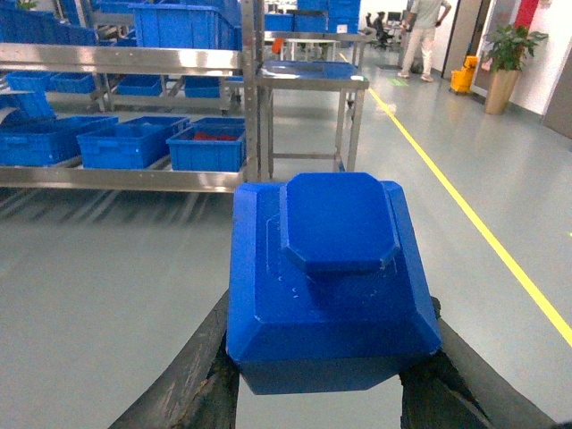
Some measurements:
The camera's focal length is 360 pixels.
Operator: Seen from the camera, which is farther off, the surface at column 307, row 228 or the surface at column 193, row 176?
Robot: The surface at column 193, row 176
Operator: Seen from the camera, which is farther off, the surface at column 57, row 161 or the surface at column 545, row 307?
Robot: The surface at column 57, row 161
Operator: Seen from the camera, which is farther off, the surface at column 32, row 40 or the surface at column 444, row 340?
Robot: The surface at column 32, row 40
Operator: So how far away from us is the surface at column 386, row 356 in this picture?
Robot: 0.07 metres
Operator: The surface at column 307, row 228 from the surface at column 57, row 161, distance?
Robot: 2.22 metres
